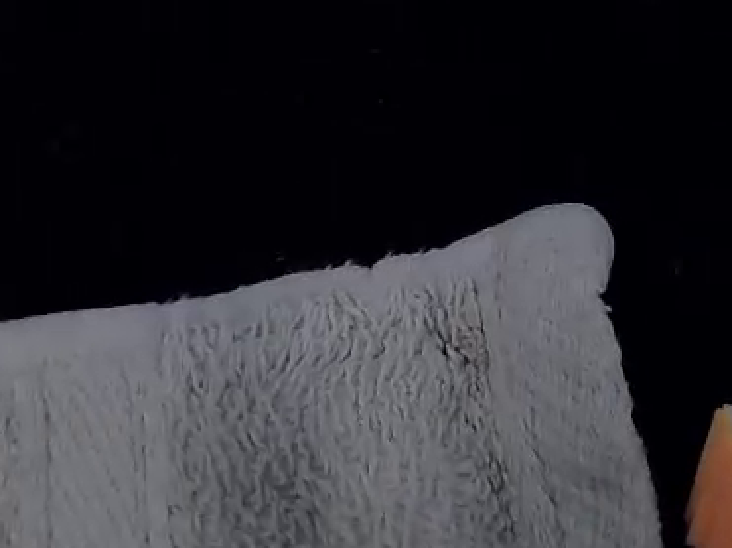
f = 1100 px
- Find the depth of the towel at 340,489. [centimeters] Answer in JSON.
- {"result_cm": 13.1}
- please estimate depth for point 366,306
[centimeters] Answer in JSON.
- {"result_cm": 13.6}
- Find the depth of point 407,426. [centimeters] Answer in JSON.
- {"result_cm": 12.9}
- Q: distance between the towel at 340,489 and point 366,306, in centimeters? Answer in JSON.
- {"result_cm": 2.3}
- Where along the depth axis is point 573,265, counting from the camera, in centimeters? Answer in JSON.
- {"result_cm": 12.5}
